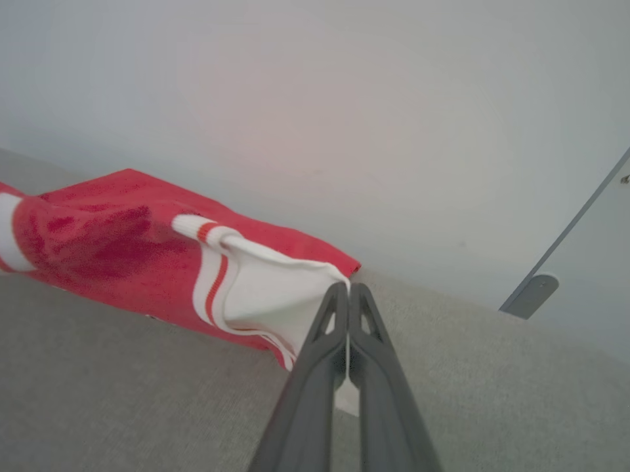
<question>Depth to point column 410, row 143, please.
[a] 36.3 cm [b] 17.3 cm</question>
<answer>[a]</answer>
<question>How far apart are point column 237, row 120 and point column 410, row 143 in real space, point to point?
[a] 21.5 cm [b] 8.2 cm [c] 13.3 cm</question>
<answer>[a]</answer>
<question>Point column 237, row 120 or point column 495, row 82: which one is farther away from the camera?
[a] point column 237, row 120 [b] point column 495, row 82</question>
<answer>[a]</answer>
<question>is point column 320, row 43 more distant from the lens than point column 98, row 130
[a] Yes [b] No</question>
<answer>[b]</answer>
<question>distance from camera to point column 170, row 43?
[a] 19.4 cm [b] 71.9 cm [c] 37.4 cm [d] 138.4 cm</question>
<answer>[c]</answer>
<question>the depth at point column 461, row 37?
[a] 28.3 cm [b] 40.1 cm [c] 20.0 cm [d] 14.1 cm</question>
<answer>[a]</answer>
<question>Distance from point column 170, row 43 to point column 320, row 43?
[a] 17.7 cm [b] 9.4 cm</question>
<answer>[a]</answer>
